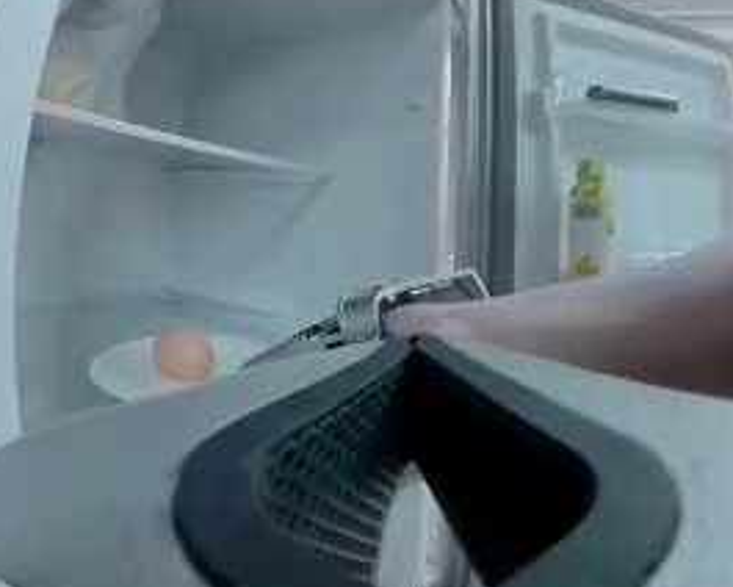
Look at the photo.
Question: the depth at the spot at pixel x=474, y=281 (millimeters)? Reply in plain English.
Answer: From the viewpoint of this photo, the spot at pixel x=474, y=281 is 302 mm away.

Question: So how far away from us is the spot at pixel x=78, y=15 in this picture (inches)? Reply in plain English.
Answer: The distance between the lens and the spot at pixel x=78, y=15 is 10.8 in.

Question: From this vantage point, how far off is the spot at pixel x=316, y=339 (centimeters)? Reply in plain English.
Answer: The z-distance from the camera to the spot at pixel x=316, y=339 is 31.8 cm.

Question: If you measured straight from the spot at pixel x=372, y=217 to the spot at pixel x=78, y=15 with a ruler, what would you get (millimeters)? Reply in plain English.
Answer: The Euclidean distance from the spot at pixel x=372, y=217 to the spot at pixel x=78, y=15 measures 371 mm.

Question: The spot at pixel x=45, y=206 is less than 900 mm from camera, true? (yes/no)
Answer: yes

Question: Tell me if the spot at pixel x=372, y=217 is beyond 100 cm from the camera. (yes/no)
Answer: no

